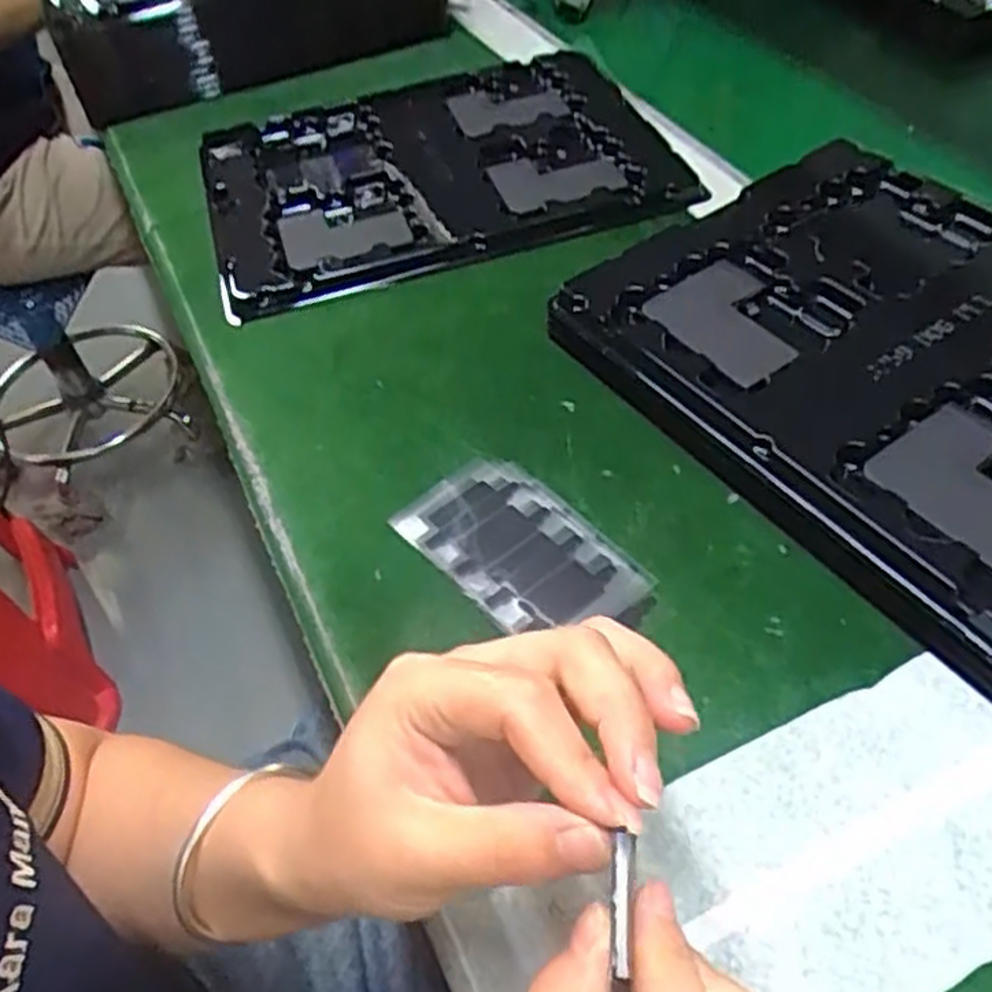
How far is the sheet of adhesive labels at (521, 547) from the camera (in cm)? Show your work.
Endpoints: (463, 467), (633, 625)
Real size ~ 10.1 cm
Size in the image = sqrt((633 - 463)**2 + (625 - 467)**2) = 232 px
Focal length ~ 890 px
Depth = focal length * real size / size in the image = 890 * 10.1 / 232 = 38.7 cm
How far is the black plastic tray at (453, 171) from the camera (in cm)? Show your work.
Endpoints: (212, 248), (660, 133)
Real size ~ 31.1 cm
Size in the image = sqrt((660 - 212)**2 + (248 - 133)**2) = 463 px
Depth = focal length * real size / size in the image = 890 * 31.1 / 463 = 59.8 cm
